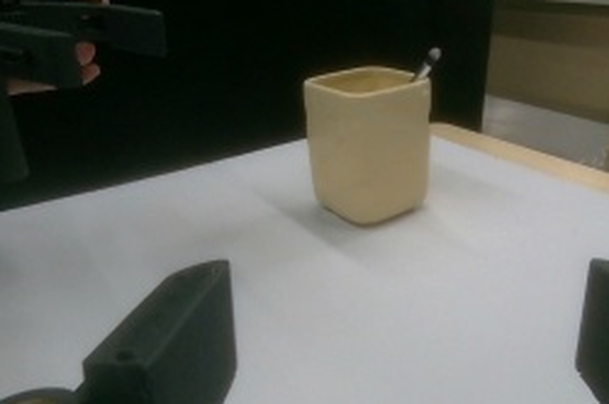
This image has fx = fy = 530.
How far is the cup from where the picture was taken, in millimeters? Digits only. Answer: 405
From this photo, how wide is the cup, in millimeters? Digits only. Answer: 95
